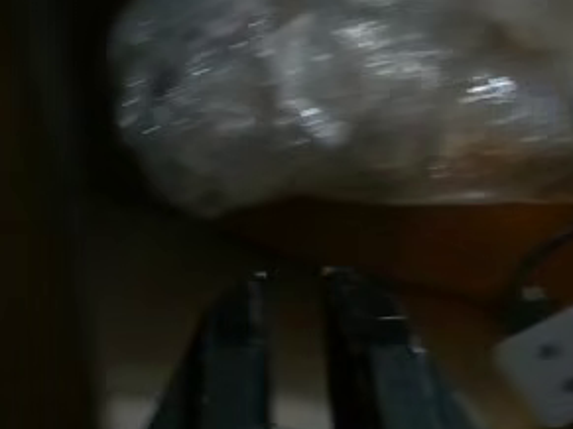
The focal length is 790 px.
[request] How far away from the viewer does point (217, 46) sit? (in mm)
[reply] About 708mm from the camera.
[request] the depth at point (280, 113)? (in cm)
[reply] About 70cm from the camera.
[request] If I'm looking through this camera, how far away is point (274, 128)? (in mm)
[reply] Close to 705mm.
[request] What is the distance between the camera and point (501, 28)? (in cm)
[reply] That's 72cm.
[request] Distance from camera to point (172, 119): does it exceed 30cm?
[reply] Yes.
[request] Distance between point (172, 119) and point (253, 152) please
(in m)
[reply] It comes to 0.08m.
